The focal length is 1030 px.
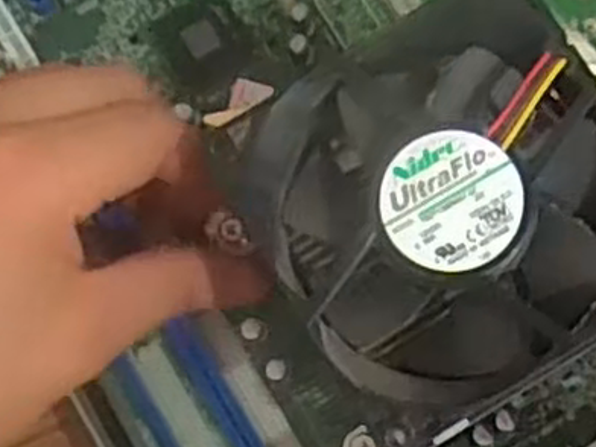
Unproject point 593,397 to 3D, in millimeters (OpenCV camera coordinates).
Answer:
(89, 52, 298)

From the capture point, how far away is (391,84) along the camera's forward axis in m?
0.267

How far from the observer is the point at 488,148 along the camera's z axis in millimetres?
246

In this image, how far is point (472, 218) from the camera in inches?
9.56

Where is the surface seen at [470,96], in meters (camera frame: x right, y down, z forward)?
(0.044, -0.032, 0.261)

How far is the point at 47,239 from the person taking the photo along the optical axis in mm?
247

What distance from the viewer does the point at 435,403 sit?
235 millimetres

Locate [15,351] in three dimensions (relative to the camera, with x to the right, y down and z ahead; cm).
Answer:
(-6.5, 3.1, 25.0)

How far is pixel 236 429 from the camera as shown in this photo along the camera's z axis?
307mm

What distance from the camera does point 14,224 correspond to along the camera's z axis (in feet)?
0.790

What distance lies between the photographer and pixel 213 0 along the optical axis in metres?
0.338

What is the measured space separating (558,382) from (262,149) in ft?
0.384

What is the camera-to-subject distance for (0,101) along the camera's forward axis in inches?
9.94
